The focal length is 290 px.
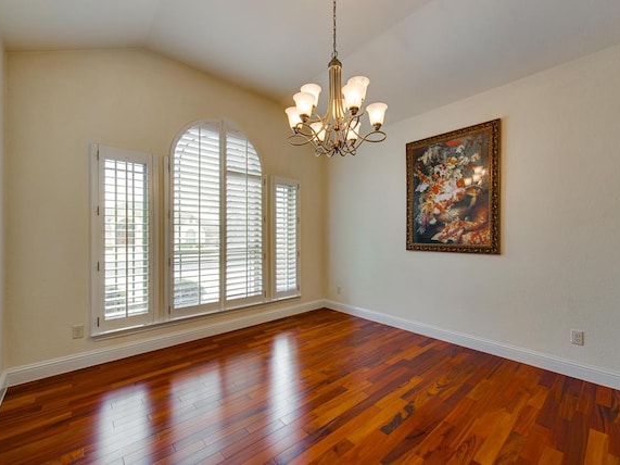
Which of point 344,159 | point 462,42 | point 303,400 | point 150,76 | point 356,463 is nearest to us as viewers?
point 356,463

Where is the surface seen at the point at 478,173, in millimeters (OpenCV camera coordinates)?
(1821, -637, 3098)

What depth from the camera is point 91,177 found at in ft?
9.32

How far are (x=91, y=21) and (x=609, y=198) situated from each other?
14.9 ft

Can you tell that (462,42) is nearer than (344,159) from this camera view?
Yes

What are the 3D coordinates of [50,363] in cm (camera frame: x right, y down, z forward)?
(-232, 117, 269)

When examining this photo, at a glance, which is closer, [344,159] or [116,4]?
[116,4]

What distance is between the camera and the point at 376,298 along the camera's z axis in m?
4.19

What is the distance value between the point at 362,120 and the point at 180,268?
3.03 meters

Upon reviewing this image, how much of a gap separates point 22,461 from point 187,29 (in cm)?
349

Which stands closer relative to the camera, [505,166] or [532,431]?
[532,431]

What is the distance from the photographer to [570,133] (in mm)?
2564

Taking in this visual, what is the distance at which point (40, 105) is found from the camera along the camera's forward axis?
8.70 ft

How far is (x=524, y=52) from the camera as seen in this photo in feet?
8.46

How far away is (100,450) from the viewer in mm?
1781

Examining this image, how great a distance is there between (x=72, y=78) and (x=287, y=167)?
2.53 meters

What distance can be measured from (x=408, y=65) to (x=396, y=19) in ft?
1.64

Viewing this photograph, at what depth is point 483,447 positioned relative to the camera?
173cm

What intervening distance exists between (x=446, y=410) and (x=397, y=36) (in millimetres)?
3302

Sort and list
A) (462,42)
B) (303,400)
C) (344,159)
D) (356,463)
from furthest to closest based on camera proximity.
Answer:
(344,159)
(462,42)
(303,400)
(356,463)

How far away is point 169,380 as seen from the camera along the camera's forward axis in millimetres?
2586

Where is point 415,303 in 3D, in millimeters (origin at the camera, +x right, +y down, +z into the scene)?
(1364, 918, 3724)

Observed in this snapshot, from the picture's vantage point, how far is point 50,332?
8.85ft
